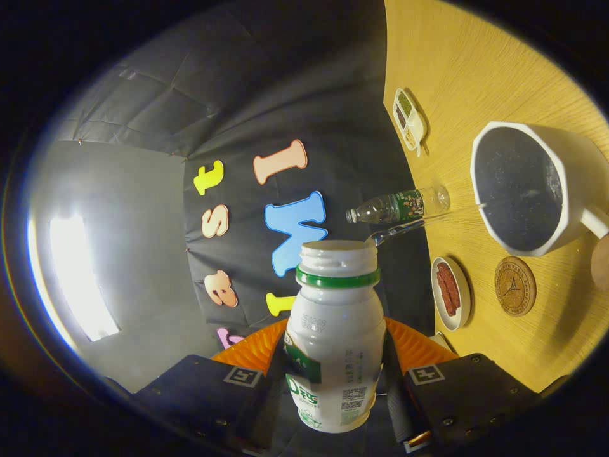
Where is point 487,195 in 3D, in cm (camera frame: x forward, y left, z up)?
(8.2, -10.1, 2.4)

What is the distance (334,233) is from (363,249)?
72.9 centimetres

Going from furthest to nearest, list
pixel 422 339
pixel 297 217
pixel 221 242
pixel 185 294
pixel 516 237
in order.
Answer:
pixel 185 294 > pixel 221 242 > pixel 297 217 > pixel 422 339 > pixel 516 237

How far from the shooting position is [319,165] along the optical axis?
0.869m

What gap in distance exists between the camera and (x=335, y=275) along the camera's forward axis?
8.9 centimetres

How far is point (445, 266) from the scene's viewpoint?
0.364 metres

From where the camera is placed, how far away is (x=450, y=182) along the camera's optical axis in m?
0.328

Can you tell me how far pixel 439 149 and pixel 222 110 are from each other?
4.533ft

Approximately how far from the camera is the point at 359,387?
80 mm

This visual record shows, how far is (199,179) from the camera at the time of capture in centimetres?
123.7

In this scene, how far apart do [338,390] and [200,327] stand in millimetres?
1806

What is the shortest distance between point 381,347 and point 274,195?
917 millimetres

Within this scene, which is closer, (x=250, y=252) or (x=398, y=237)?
(x=398, y=237)

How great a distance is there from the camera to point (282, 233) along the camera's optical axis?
0.914m

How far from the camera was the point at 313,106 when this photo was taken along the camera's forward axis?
897 millimetres

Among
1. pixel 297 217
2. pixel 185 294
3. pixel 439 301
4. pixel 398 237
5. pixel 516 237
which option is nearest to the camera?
pixel 516 237

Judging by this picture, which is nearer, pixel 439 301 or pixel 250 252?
pixel 439 301

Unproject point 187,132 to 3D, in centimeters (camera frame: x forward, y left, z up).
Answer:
(127.4, 95.7, 85.7)

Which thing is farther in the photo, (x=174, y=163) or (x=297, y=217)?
(x=174, y=163)

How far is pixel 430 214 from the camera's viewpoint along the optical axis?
1.217 feet

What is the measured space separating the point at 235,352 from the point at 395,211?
0.373 meters

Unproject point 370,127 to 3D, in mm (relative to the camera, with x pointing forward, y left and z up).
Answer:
(783, -271, 518)

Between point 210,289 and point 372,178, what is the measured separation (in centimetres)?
110.6
